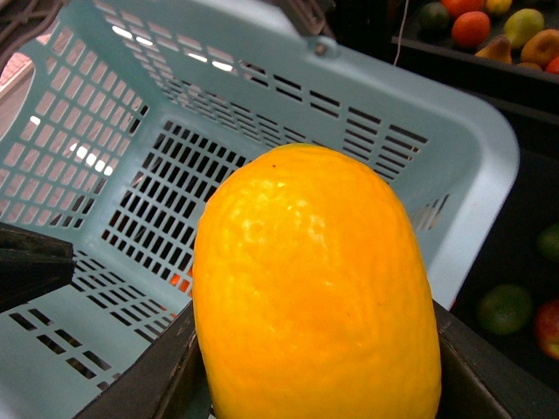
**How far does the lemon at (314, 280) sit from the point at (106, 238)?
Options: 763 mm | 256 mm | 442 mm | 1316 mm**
442 mm

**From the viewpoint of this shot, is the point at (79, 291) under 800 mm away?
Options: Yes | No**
Yes

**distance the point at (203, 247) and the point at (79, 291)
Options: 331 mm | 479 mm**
331 mm

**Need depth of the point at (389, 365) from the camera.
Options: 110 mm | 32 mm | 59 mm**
59 mm

